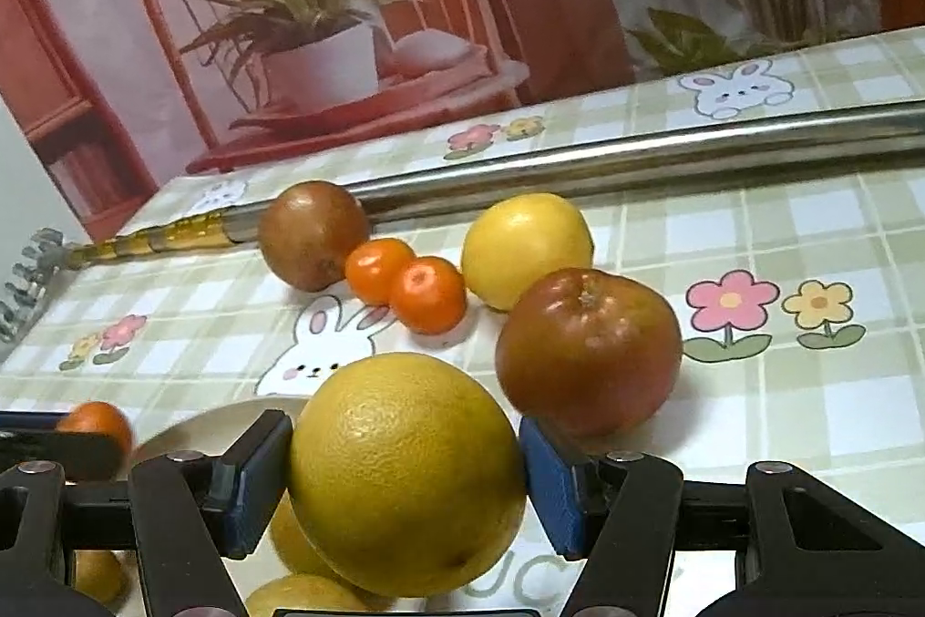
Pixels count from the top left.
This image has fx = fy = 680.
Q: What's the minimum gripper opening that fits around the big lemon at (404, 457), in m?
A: 0.045 meters
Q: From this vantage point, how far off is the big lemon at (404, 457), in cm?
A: 11.8 centimeters
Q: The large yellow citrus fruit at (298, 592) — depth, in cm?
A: 18.7 centimeters
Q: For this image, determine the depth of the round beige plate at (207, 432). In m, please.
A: 0.308 meters
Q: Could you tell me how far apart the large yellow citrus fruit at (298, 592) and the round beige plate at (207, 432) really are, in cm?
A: 13.7 centimeters
